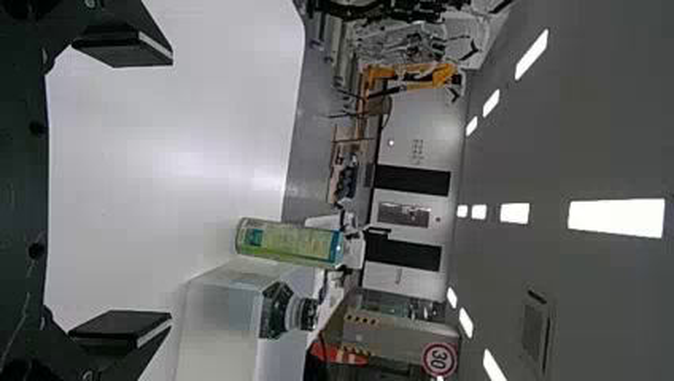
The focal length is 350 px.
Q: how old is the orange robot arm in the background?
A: Can't tell from the photo.
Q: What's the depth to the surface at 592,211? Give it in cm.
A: 309.3 centimeters
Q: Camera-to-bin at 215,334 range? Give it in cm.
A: 37.5 centimeters
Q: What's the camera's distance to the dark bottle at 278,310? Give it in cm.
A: 40.1 centimeters
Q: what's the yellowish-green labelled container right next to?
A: It's next to the translucent whitish box.
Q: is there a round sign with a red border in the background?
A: Yes, there's a round red-bordered sign in the background.
